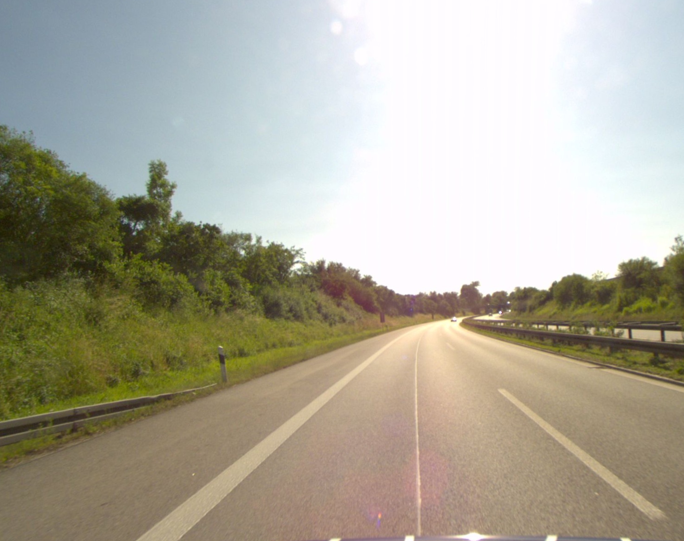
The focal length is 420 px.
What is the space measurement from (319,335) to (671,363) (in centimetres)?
2893

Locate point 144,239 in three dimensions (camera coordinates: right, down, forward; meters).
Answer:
(-10.73, -1.53, 26.29)

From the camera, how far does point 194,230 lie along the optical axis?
2789 centimetres

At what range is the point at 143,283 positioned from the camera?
72.3 feet

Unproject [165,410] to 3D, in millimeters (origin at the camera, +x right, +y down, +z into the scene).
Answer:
(-3330, 2749, 8530)

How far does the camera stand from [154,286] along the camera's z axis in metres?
22.4

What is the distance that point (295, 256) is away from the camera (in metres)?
48.0

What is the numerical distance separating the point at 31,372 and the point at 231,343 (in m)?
11.0

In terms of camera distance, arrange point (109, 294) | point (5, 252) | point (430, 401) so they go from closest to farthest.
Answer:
point (430, 401) < point (5, 252) < point (109, 294)

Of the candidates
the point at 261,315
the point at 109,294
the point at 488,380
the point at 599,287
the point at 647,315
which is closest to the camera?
the point at 488,380

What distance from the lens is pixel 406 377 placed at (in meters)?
11.7

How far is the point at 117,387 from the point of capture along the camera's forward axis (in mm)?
12698

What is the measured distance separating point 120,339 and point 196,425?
9.61 m

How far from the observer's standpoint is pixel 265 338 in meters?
26.2

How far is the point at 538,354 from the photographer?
1677 centimetres

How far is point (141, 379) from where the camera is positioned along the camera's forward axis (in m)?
13.8

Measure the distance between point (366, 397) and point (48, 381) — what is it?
7.61m

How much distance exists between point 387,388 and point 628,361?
7.57 meters

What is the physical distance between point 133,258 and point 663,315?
43492 mm

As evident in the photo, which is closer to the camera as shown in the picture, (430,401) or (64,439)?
(64,439)

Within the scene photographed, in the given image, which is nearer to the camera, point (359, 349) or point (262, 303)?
point (359, 349)

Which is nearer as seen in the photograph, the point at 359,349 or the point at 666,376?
the point at 666,376

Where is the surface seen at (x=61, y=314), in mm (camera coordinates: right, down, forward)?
(-9304, 1657, 16008)
